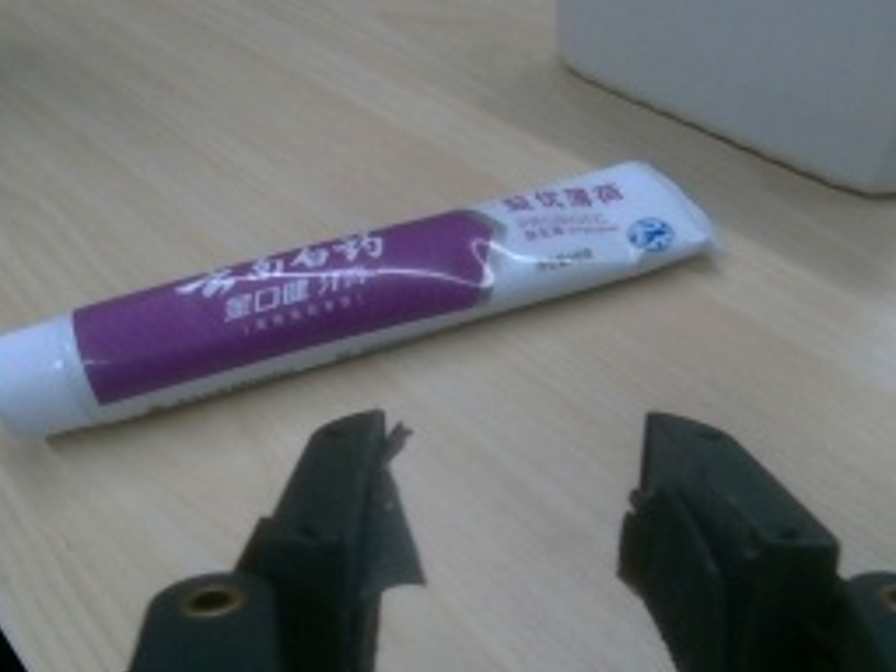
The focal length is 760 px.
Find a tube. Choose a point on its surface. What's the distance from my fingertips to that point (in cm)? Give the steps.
Where the fingertips would meet: pixel (503, 464), depth ≈ 11.2 cm
Tube: pixel (271, 316), depth ≈ 19.1 cm
Ahead = object depth - fingertip depth = 19.1 - 11.2 = 7.9 cm
Right of the fingertips ≈ -5.2 cm
Down from the fingertips ≈ -3.2 cm
Straight-line distance = √(ahead² + right² + down²) = √(7.9² + (-5.2)² + (-3.2)²) = 10.0 cm
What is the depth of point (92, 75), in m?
0.318
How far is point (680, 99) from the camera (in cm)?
25.6
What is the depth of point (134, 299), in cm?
19.3
